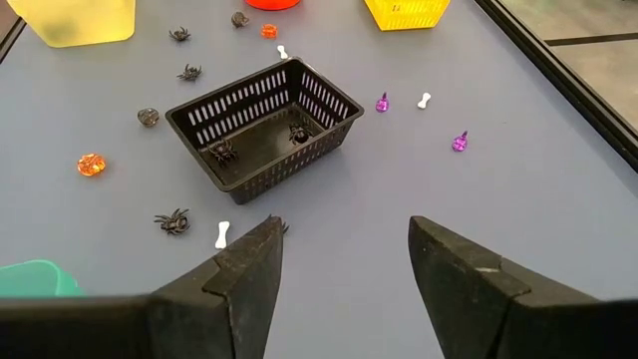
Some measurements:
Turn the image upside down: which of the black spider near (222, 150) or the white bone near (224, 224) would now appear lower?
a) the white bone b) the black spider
b
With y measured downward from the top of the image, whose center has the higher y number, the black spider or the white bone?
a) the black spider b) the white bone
b
